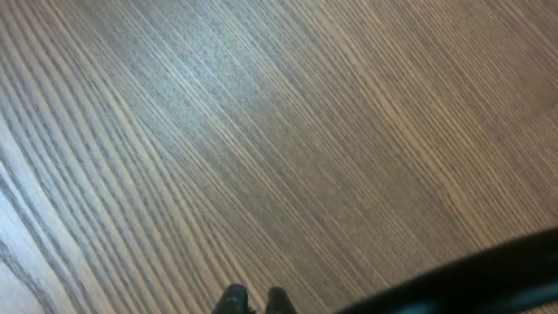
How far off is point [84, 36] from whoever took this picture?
10.0 inches
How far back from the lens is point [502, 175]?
10.2 inches
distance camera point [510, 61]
10.5 inches
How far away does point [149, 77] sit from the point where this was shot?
10.0 inches
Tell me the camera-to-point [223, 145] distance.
9.9 inches
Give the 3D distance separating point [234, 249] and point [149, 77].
4.6 inches
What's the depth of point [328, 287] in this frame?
9.8 inches
